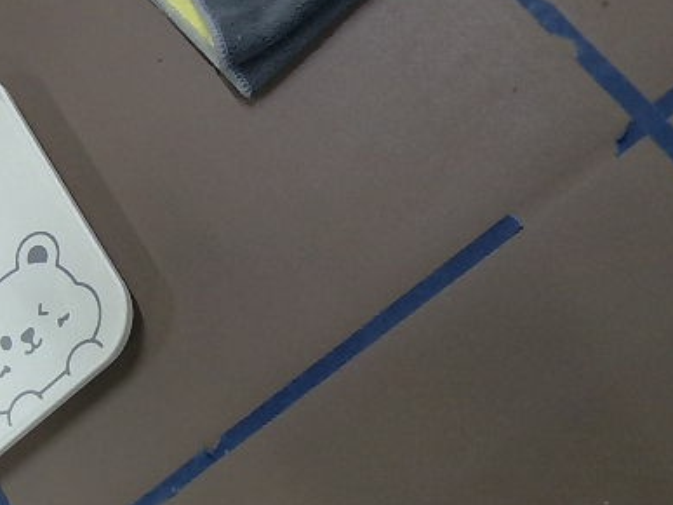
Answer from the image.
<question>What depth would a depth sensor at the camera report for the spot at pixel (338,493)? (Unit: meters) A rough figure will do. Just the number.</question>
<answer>0.39</answer>
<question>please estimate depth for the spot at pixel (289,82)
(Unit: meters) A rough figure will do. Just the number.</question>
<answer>0.44</answer>
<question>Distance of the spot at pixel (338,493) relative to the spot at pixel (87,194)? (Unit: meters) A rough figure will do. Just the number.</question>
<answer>0.23</answer>
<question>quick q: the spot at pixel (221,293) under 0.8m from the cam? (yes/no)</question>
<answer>yes</answer>
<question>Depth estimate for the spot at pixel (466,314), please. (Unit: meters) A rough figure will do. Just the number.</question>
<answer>0.39</answer>
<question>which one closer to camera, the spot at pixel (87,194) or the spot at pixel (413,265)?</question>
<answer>spot at pixel (413,265)</answer>
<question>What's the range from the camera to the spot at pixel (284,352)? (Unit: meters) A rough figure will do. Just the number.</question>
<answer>0.41</answer>
